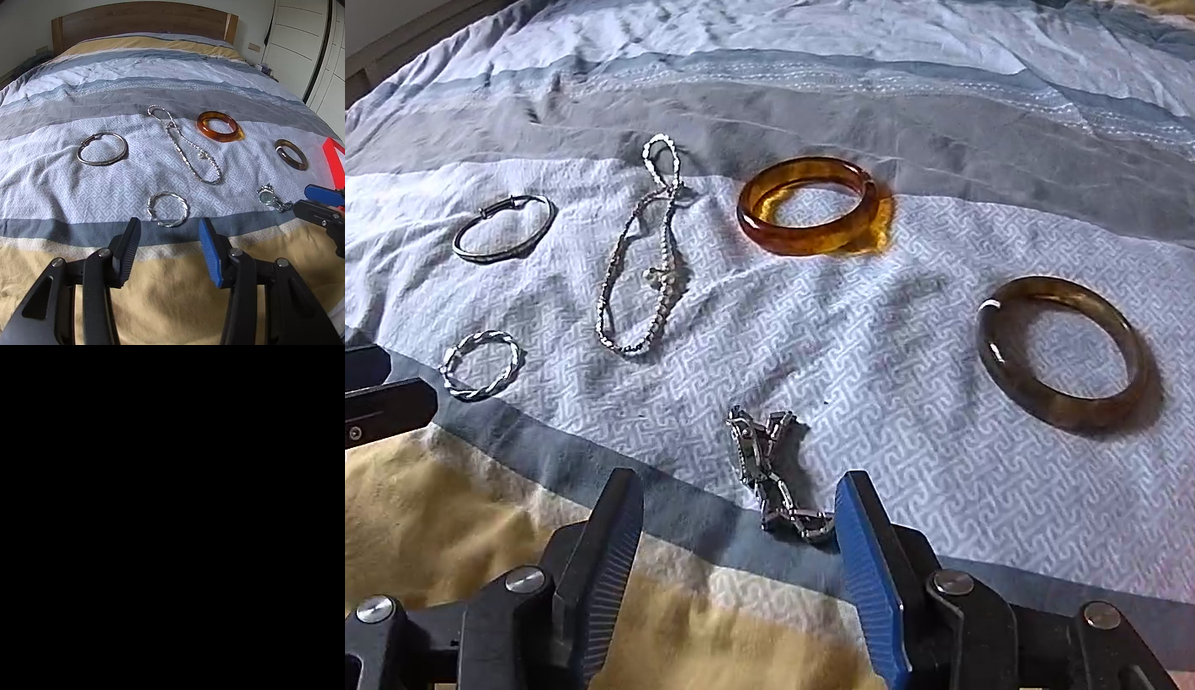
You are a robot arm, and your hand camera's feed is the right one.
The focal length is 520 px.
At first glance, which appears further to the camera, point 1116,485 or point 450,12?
point 450,12

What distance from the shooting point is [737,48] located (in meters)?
0.47

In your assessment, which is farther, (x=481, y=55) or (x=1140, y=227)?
(x=481, y=55)

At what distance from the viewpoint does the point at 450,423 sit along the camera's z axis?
0.630 feet

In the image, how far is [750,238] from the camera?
0.26 m

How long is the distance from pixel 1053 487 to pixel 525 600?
0.16m

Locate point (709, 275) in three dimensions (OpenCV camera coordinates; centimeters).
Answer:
(-2.8, -3.3, 24.1)

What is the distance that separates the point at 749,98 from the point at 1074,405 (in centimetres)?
32.0

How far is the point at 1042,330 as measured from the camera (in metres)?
0.19

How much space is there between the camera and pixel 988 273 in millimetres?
217

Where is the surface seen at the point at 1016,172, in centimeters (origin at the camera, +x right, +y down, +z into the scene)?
(14.5, -10.0, 26.8)

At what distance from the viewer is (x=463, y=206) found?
31.6 centimetres

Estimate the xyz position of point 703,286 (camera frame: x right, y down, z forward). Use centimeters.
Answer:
(-3.1, -2.7, 23.6)

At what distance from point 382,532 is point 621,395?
0.12 meters

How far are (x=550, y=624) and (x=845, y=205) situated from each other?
0.799 ft

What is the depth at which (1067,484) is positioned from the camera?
0.491 ft

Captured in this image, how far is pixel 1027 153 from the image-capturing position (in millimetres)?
285

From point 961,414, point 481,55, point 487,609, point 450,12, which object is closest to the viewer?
point 487,609

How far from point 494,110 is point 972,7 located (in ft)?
2.07

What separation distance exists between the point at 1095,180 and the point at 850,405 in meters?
0.22

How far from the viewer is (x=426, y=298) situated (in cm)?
25.1

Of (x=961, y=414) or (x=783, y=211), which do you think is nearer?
(x=961, y=414)

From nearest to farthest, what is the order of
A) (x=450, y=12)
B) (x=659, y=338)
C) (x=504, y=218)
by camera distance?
(x=659, y=338)
(x=504, y=218)
(x=450, y=12)
